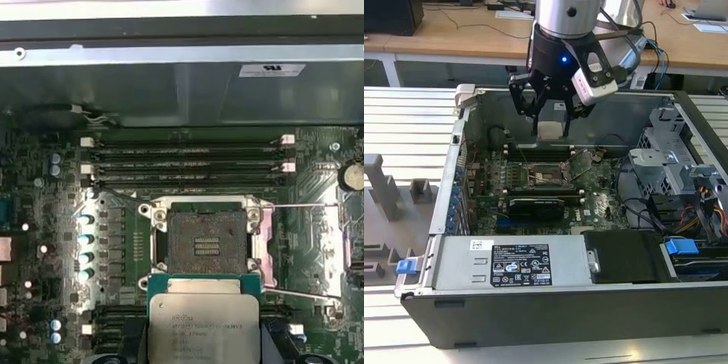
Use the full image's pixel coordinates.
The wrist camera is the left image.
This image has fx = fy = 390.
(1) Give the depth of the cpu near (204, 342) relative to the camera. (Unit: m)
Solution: 0.152 meters, roughly.
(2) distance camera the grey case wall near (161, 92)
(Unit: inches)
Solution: Depth: 8.8 inches.
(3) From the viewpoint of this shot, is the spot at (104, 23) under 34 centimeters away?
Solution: Yep.
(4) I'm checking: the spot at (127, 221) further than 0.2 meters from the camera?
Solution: Yep.
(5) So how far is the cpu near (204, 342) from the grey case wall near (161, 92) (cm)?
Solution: My estimate is 13.6 centimeters.
